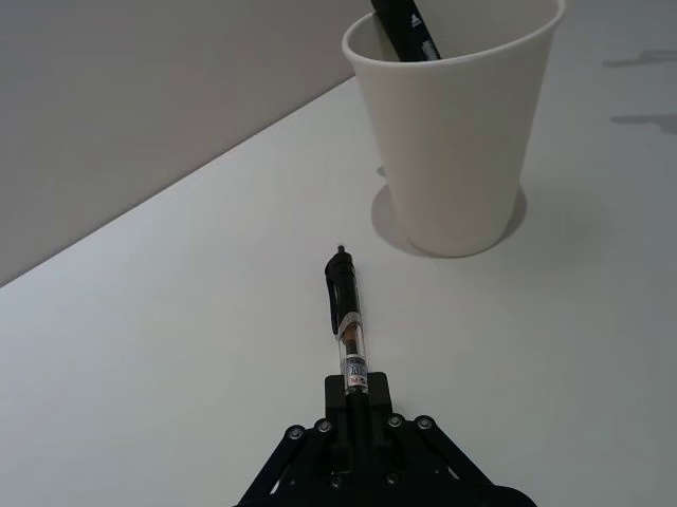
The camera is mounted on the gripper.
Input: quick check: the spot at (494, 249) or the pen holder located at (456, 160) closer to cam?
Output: The pen holder located at (456, 160)
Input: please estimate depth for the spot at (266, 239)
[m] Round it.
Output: 0.28 m
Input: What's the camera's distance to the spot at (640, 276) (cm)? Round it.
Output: 19 cm
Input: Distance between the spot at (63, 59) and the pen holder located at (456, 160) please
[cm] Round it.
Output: 27 cm
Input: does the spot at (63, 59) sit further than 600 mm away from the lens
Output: No
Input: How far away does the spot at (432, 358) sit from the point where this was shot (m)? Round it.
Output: 0.19 m
